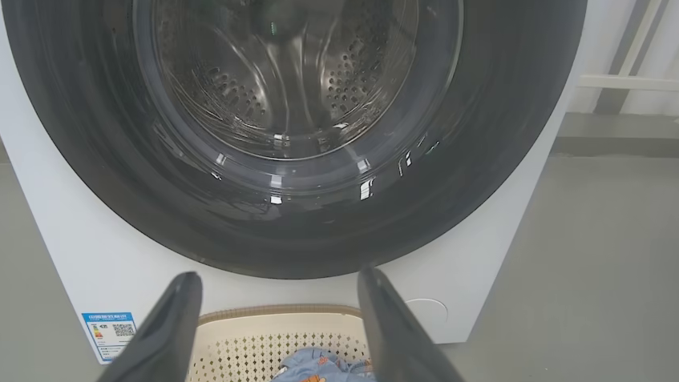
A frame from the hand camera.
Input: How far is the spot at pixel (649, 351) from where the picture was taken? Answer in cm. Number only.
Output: 69.5
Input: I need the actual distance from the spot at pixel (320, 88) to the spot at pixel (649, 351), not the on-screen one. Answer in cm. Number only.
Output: 70.8
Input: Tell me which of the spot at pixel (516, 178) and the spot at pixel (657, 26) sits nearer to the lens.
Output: spot at pixel (516, 178)
